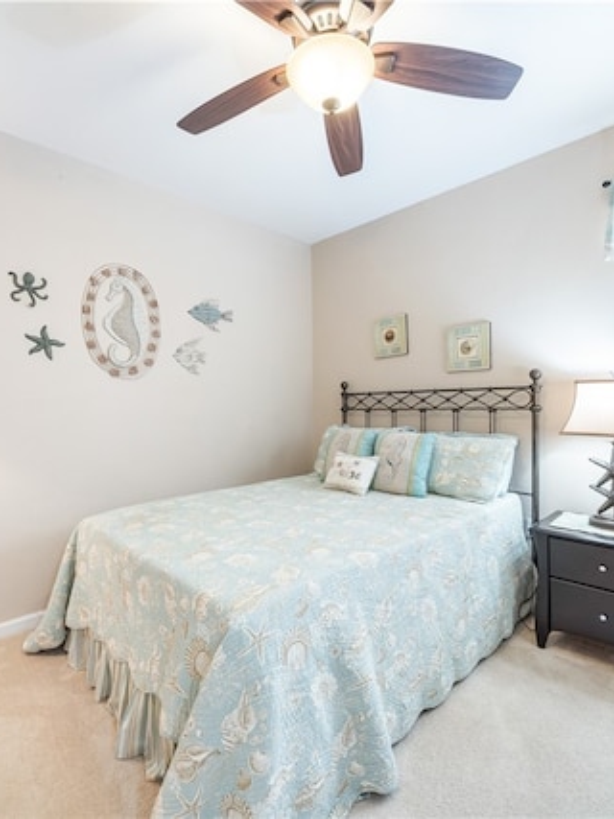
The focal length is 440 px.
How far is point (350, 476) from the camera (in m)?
2.648
